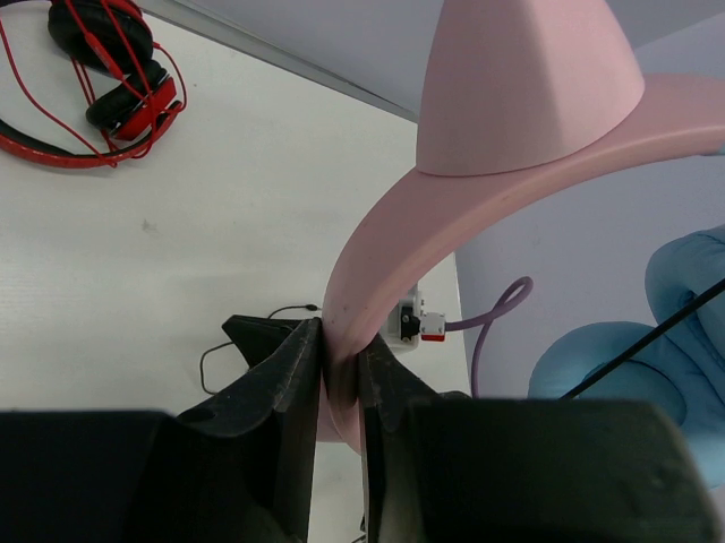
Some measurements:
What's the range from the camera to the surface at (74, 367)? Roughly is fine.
42 centimeters.
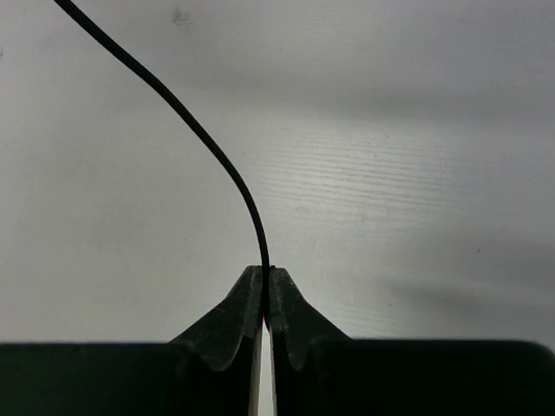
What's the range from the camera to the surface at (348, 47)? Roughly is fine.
28 centimeters.
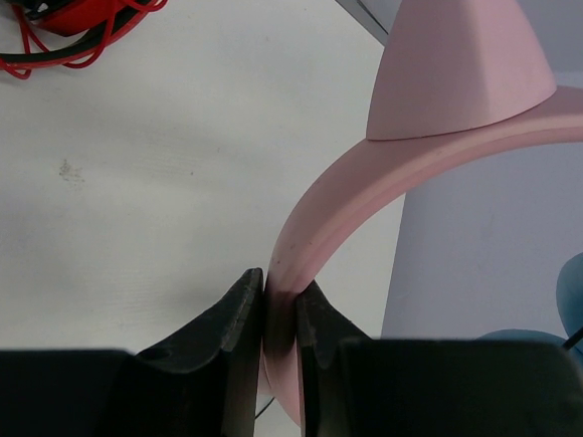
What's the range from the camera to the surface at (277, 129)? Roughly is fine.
45 centimeters.
